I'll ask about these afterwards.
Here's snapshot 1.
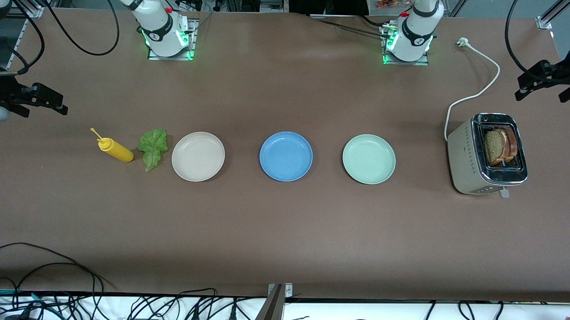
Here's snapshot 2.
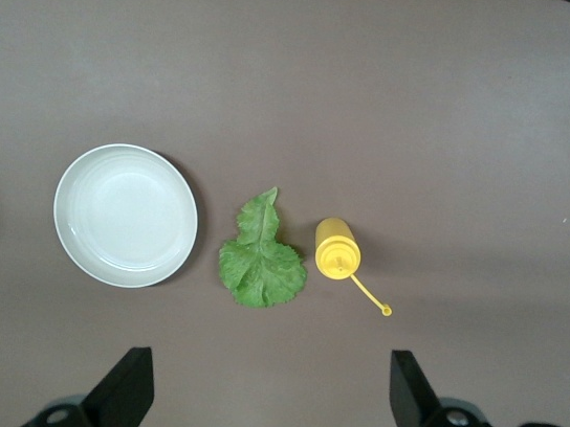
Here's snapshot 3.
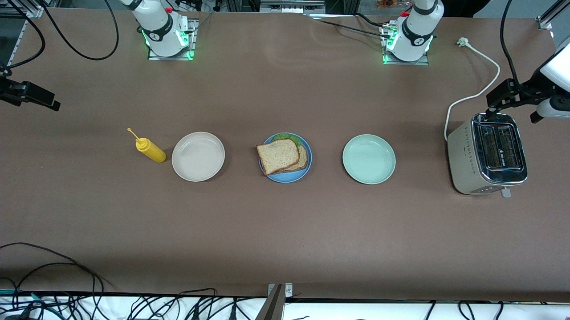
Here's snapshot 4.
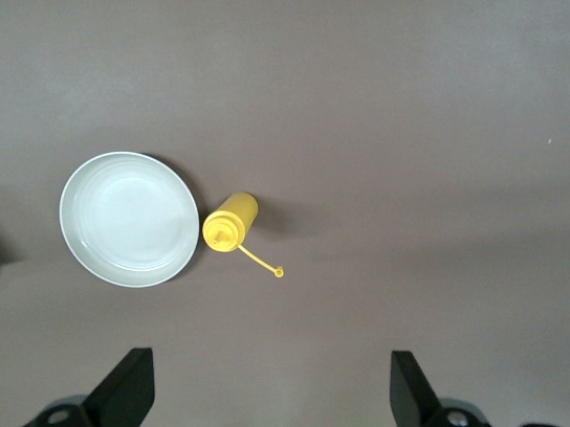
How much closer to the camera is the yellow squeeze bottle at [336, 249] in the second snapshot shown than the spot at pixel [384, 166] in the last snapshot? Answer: 15.0 cm
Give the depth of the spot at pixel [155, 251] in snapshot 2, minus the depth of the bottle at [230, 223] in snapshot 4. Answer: 14.5 cm
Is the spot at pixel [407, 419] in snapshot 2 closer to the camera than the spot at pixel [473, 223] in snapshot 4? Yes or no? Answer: Yes
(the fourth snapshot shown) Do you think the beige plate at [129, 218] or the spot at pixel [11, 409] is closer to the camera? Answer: The beige plate at [129, 218]
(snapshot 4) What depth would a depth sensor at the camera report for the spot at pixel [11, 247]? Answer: Around 62.7 cm
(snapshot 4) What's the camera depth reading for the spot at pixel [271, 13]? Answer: Around 53.1 cm
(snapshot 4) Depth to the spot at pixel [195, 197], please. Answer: Around 59.2 cm
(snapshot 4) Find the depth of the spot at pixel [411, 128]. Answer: Around 55.2 cm
